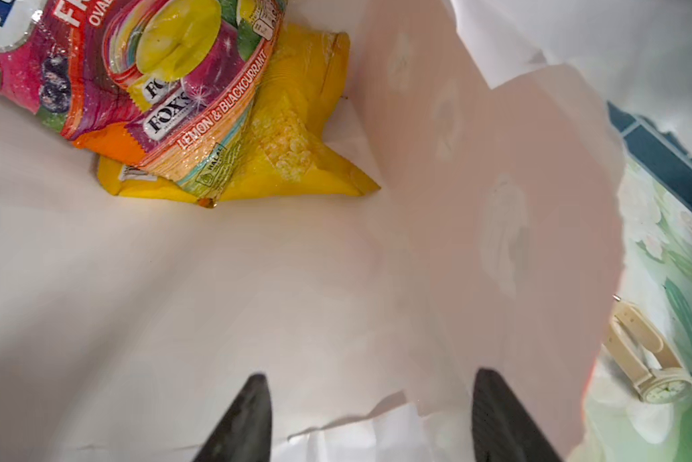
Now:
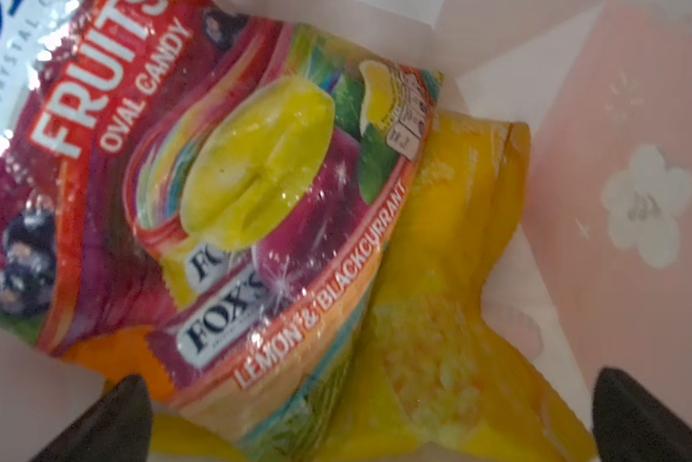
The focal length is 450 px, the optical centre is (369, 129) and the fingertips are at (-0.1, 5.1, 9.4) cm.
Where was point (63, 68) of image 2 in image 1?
out of view
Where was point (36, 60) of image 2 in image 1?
out of view
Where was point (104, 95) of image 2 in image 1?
out of view
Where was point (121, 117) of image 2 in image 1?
[99, 6]
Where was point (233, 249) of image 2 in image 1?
[169, 80]
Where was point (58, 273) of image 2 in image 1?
[72, 91]
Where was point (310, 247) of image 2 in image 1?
[213, 81]
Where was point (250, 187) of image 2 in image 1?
[175, 49]
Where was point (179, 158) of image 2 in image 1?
[132, 33]
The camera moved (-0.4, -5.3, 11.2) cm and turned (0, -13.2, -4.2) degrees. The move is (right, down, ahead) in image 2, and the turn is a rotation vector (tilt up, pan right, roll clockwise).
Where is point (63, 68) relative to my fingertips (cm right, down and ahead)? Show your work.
In image 1: out of view, so can't triangulate
Estimated depth: about 11.4 cm
Right of the camera = (x - centre x) * depth / focal length = (63 - 369) * 11.4 / 450 = -7.8 cm
Down from the camera = (y - centre y) * depth / focal length = (68 - 129) * 11.4 / 450 = -1.5 cm
Offset = (right, down, depth) - fingertips = (-7.8, -1.5, 11.4) - (-0.1, 5.1, 9.4) = (-7.7, -6.6, 2.0) cm
Between the fingers? no
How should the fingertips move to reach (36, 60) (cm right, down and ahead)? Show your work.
In image 1: out of view, so can't triangulate
Estimated depth: about 11.3 cm
Right of the camera = (x - centre x) * depth / focal length = (36 - 369) * 11.3 / 450 = -8.4 cm
Down from the camera = (y - centre y) * depth / focal length = (60 - 129) * 11.3 / 450 = -1.7 cm
Offset = (right, down, depth) - fingertips = (-8.4, -1.7, 11.3) - (-0.1, 5.1, 9.4) = (-8.3, -6.8, 1.9) cm
Between the fingers? no
